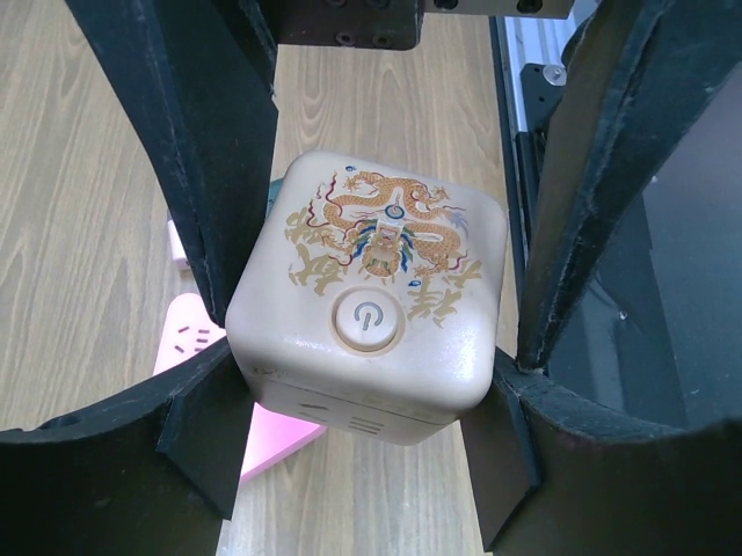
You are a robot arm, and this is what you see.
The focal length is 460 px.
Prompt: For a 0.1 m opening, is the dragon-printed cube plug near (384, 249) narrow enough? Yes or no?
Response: Yes.

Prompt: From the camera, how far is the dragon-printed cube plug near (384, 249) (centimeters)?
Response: 10.3

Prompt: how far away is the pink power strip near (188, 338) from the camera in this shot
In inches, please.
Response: 11.8

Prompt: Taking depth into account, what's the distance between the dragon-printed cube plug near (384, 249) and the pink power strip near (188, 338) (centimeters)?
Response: 23.9

